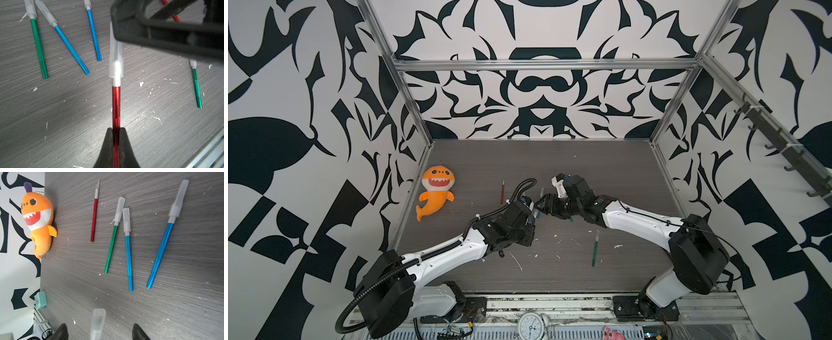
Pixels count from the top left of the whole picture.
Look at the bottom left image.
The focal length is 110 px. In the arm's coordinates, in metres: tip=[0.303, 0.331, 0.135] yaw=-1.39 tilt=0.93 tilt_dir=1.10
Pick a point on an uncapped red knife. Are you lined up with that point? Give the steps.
Uncapped red knife: pixel (94, 217)
Spot straight below the gripper: (156, 302)
Offset right in the image ~ -0.136 m
Offset up in the image ~ 0.168 m
Image right, in the arm's axes = (cos(yaw), sin(yaw)) = (cos(-1.39), sin(-1.39)) = (0.180, -0.984)
Image up, in the arm's axes = (-sin(yaw), cos(yaw)) = (0.984, 0.180)
Move = offset right * image right + offset up * image up = -0.136 * (0.180, -0.984) + 0.168 * (0.984, 0.180) = (0.141, 0.164) m
Goal = tip + move = (0.303, 0.331) + (0.141, 0.164) = (0.444, 0.495) m
Length of the move = sqrt(0.141**2 + 0.164**2) = 0.216 m
Lined up (within 0.02 m)? 0.216 >= 0.02, so no
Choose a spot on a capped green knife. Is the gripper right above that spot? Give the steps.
Capped green knife: pixel (112, 243)
Spot straight below the gripper: (156, 302)
Offset right in the image ~ -0.081 m
Offset up in the image ~ 0.100 m
Image right, in the arm's axes = (cos(yaw), sin(yaw)) = (cos(-1.39), sin(-1.39)) = (0.180, -0.984)
Image up, in the arm's axes = (-sin(yaw), cos(yaw)) = (0.984, 0.180)
Move = offset right * image right + offset up * image up = -0.081 * (0.180, -0.984) + 0.100 * (0.984, 0.180) = (0.084, 0.098) m
Goal = tip + move = (0.303, 0.331) + (0.084, 0.098) = (0.387, 0.429) m
Length of the move = sqrt(0.084**2 + 0.098**2) = 0.129 m
Lined up (within 0.02 m)? 0.129 >= 0.02, so no
